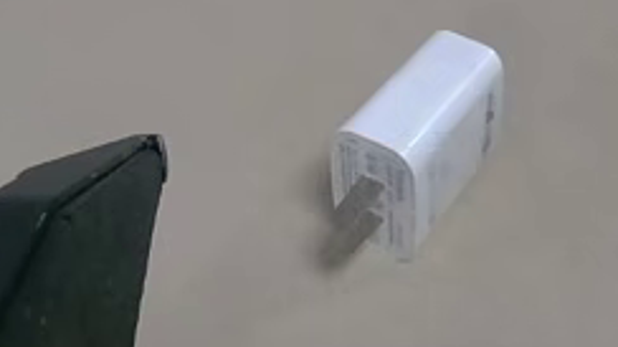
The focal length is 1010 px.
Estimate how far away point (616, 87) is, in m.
0.292
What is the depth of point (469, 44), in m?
0.246
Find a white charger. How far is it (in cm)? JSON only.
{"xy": [414, 143], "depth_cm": 22.4}
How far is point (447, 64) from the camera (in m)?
0.241
